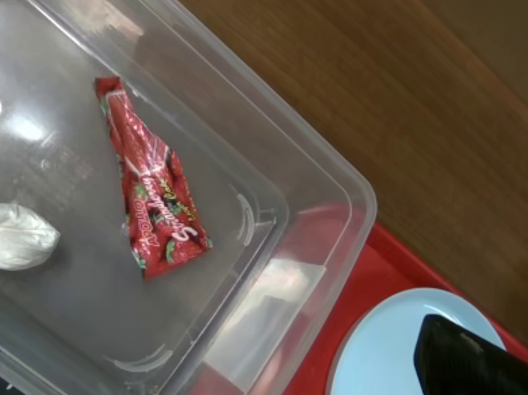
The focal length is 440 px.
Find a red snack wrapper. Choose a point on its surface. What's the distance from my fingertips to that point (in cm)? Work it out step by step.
Where the fingertips would meet: pixel (203, 338), depth: about 9.5 cm
Red snack wrapper: pixel (168, 234), depth: about 29.6 cm
Forward = object depth - fingertip depth = 29.6 - 9.5 = 20.1 cm
Right of the fingertips: about -2.5 cm
Down from the fingertips: about 0.1 cm
Straight-line distance = sqrt(forward^2 + right^2 + down^2) = sqrt(20.1^2 + (-2.5)^2 + 0.1^2) = 20.3 cm
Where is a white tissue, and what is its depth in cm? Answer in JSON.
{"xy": [8, 236], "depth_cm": 24.7}
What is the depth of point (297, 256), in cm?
27.9
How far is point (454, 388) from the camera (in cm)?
8.1
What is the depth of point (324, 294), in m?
0.230
